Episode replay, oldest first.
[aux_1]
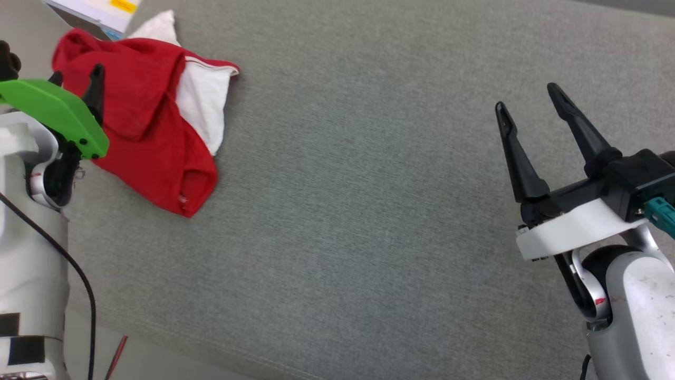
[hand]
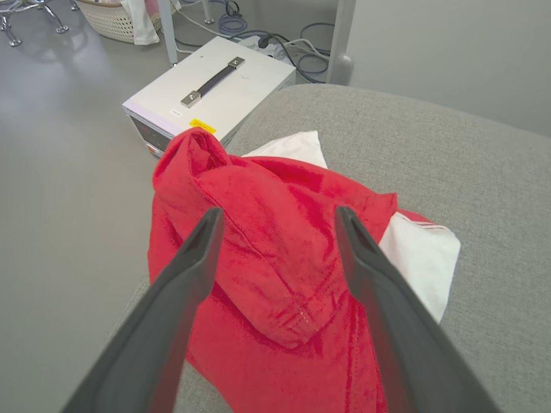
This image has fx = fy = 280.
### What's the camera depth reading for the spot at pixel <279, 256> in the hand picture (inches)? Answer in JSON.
{"answer_in": 6.7}

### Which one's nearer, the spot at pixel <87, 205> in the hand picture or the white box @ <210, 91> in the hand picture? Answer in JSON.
{"answer": "white box @ <210, 91> in the hand picture"}

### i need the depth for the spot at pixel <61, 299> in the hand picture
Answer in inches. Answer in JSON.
{"answer_in": 24.0}

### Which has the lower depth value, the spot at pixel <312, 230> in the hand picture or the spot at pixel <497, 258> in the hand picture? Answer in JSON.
{"answer": "spot at pixel <312, 230> in the hand picture"}

